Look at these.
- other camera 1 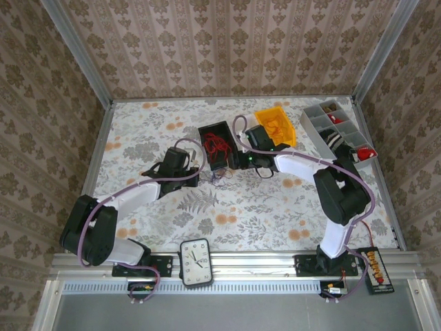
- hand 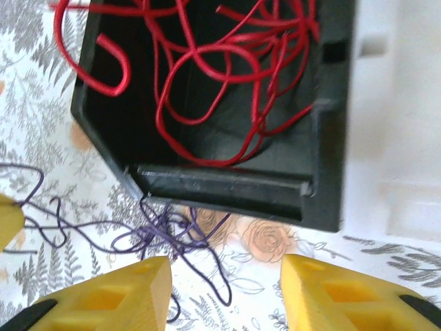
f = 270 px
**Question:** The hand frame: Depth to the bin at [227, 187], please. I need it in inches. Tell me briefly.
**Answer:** Approximately 5.0 in.

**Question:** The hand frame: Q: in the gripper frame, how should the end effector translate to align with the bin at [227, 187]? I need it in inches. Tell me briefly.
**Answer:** Slide 0.1 in right and 0.4 in up.

